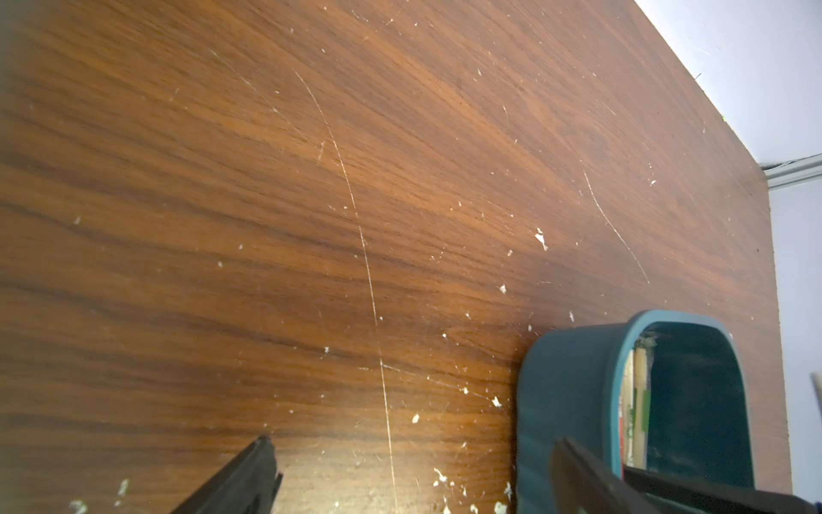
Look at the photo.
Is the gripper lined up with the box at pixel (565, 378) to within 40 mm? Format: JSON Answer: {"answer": false}
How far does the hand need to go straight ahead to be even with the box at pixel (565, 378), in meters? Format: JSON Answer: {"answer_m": 0.048}
